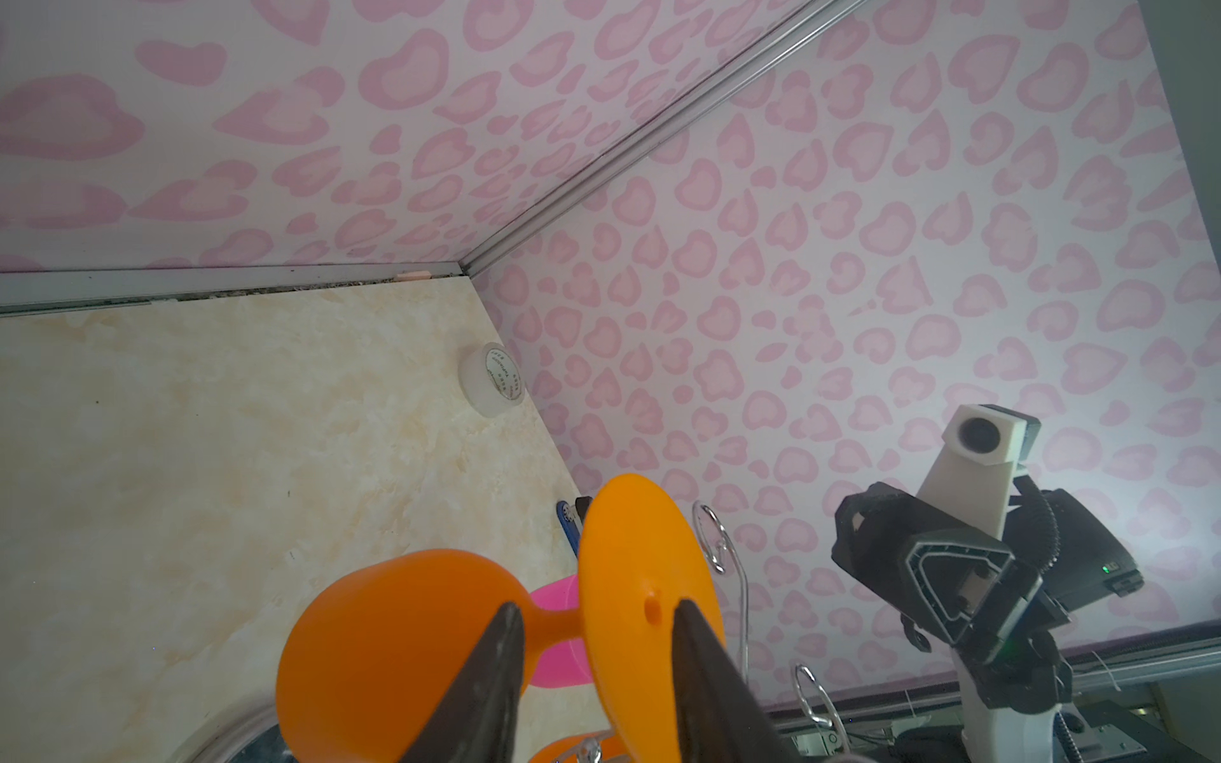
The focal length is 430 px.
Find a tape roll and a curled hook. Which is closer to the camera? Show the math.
Tape roll: at (493, 398), depth ≈ 61.3 cm
Curled hook: at (718, 552), depth ≈ 82.4 cm
Compare the depths: 61.3 < 82.4
Answer: tape roll
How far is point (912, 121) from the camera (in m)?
0.591
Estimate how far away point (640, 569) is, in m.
0.125
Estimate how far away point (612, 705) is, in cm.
9.4
